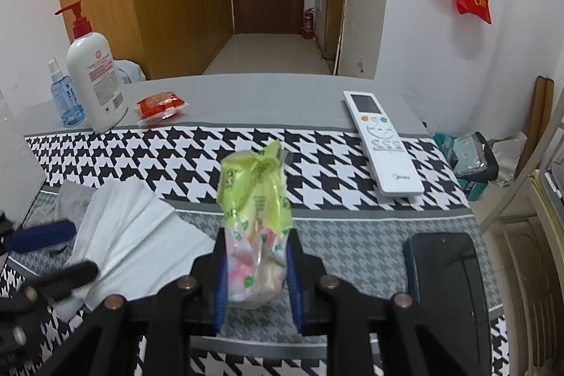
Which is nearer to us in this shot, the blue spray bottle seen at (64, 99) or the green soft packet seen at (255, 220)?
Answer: The nearer one is the green soft packet.
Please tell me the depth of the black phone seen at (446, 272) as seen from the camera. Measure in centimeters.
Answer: The camera is 14.1 centimeters from the black phone seen at (446, 272).
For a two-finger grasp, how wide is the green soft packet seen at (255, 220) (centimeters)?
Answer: Looks like 3.2 centimeters.
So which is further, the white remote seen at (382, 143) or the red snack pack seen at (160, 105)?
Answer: My answer is the red snack pack.
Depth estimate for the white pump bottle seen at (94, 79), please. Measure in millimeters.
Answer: About 264 millimeters from the camera.
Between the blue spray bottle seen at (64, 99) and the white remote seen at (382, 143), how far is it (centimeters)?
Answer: roughly 47.8 centimeters
